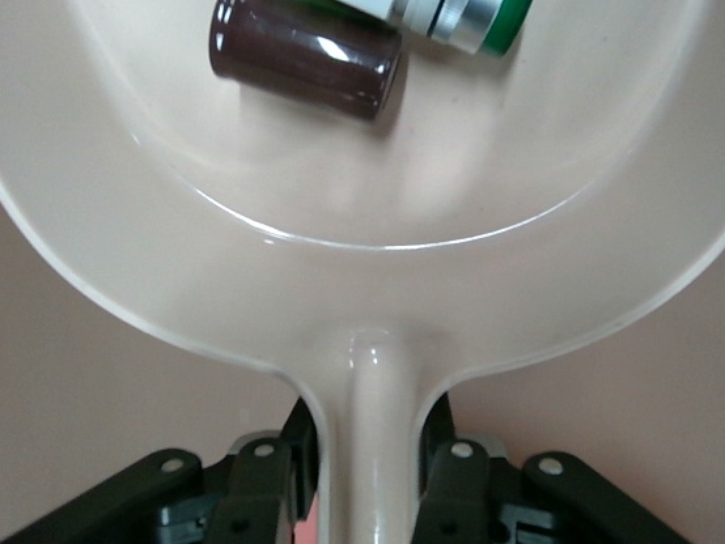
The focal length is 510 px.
Considering the gripper fingers open to 18 millimetres, is the dark brown cylinder too wide to fit between them? Write 1 for yes and 0 for no. -> 1
Which way, left or right, should the green cap near [511, 15] be dragged across the image to reach the dark brown cylinder? -> left
